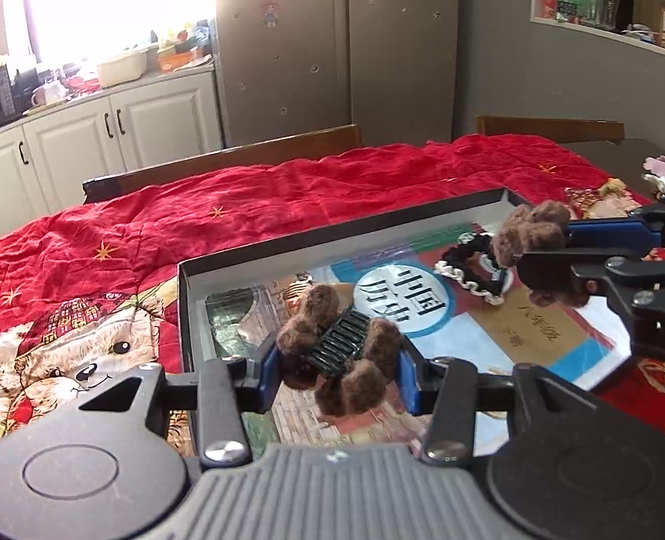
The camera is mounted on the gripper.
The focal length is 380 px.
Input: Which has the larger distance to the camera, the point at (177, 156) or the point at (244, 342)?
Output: the point at (177, 156)
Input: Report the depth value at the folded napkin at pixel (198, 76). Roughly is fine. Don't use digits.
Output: not in this picture
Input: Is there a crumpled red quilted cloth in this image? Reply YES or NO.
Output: YES
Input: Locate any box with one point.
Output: (341, 237)
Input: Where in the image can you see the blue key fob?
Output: can't see any blue key fob
